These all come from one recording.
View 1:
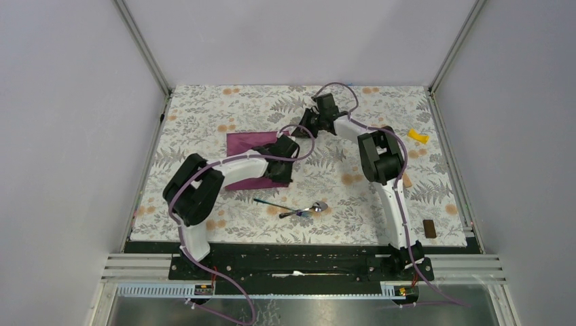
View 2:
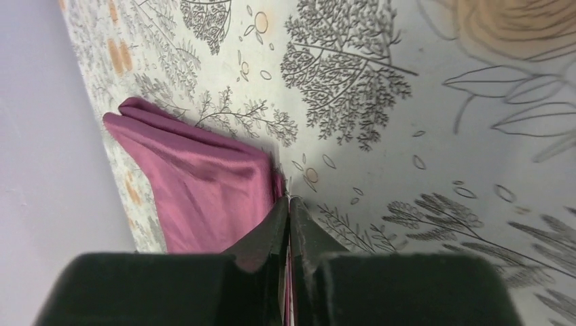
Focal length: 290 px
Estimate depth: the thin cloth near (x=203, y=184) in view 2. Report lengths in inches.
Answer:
Close to 8.6 inches.
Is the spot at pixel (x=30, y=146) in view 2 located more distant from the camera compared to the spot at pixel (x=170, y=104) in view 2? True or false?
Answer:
True.
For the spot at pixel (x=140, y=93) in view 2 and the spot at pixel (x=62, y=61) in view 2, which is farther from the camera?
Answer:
I think the spot at pixel (x=62, y=61) in view 2.
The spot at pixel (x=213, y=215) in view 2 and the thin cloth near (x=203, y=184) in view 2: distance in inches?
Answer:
About 1.2 inches apart.
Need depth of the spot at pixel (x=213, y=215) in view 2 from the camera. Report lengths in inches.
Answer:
Roughly 9.2 inches from the viewpoint.
